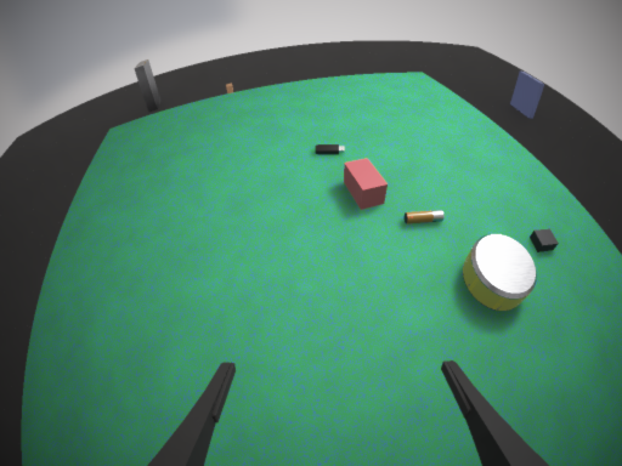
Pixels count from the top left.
### Which is nearer to the camera, would you say: the block @ (x=365, y=183) or the plug @ (x=329, y=149)?
(A) the block
(B) the plug
(A) the block

### What's the z-distance of the battery @ (x=423, y=216) from the camera?
(A) 49.4 cm
(B) 34.2 cm
(B) 34.2 cm

### Does the can @ (x=499, y=272) appear closer to the camera than the point at (x=414, y=250) in this picture?
(A) Yes
(B) No
(A) Yes

### hey which is further back, the point at (x=440, y=336) or the point at (x=273, y=233)
(A) the point at (x=273, y=233)
(B) the point at (x=440, y=336)
(A) the point at (x=273, y=233)

